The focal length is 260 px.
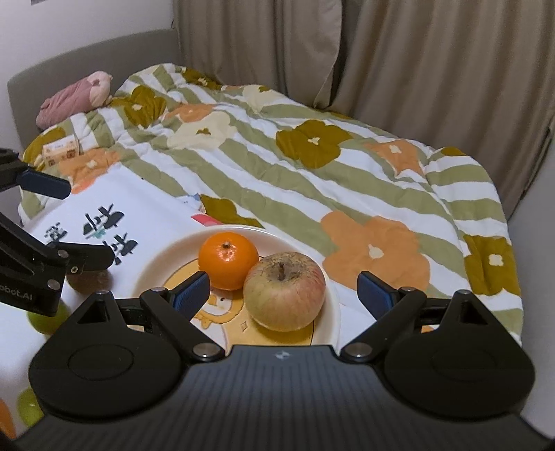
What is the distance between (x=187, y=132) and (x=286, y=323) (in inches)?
34.46

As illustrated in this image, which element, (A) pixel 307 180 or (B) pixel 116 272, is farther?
(A) pixel 307 180

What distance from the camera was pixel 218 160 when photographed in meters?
0.769

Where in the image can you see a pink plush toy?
[73, 101]

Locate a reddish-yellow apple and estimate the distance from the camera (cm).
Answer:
[284, 290], 19.7 cm

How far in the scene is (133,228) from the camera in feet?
1.023

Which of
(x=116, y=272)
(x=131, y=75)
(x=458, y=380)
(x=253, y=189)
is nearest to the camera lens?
(x=458, y=380)

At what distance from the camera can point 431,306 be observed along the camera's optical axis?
7.9cm

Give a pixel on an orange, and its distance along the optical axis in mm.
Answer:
[229, 260], 234 mm

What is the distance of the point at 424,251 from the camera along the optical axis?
20.98 inches

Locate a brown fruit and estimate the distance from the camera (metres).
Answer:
(90, 281), 0.218 metres

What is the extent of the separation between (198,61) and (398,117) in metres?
1.230

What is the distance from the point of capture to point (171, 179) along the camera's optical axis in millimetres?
702

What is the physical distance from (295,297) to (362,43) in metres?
1.081

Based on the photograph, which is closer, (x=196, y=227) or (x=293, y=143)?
(x=196, y=227)

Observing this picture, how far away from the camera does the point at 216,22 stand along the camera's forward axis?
1.156m

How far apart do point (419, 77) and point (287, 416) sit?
47.16 inches

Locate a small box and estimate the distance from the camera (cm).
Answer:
(62,149), 66.3 cm

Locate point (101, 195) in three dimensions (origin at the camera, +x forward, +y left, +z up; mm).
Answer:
(352, 296, 30)

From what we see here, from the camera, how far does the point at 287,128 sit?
37.01 inches

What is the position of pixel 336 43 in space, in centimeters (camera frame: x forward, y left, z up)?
(83.1, -21.6, 66.1)

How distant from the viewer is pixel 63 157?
67.0 cm
